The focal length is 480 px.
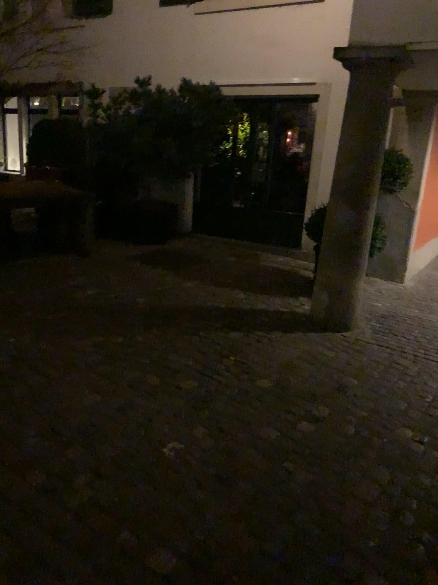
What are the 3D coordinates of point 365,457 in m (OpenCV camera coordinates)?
(0.74, 0.86, 2.45)

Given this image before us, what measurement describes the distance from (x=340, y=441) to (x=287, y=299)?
92.2 inches

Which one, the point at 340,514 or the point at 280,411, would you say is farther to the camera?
the point at 280,411

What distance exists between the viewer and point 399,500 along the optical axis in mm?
2145

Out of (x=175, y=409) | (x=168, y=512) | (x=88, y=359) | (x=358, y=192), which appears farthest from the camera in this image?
(x=358, y=192)

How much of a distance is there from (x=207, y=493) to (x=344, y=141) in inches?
114

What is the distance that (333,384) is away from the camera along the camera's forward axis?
320 centimetres

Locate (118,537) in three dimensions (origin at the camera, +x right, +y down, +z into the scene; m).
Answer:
(-0.38, 0.94, 1.82)

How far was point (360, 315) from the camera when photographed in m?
4.51

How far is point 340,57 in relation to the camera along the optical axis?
145 inches

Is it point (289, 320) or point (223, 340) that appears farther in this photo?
point (289, 320)

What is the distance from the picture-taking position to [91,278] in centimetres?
482

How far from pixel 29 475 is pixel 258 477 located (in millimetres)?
1004

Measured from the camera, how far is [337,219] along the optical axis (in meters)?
3.99

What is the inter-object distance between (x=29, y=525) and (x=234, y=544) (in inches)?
30.8

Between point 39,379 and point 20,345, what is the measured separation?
514 millimetres

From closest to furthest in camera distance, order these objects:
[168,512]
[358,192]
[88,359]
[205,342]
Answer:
[168,512]
[88,359]
[205,342]
[358,192]

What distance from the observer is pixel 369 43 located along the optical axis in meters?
3.68

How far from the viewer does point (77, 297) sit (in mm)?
4277

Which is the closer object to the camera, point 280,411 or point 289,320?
point 280,411

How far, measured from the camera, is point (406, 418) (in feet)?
9.32

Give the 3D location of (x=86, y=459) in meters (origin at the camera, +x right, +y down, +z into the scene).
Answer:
(-0.60, 0.79, 2.22)

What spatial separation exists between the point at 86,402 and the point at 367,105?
2916mm
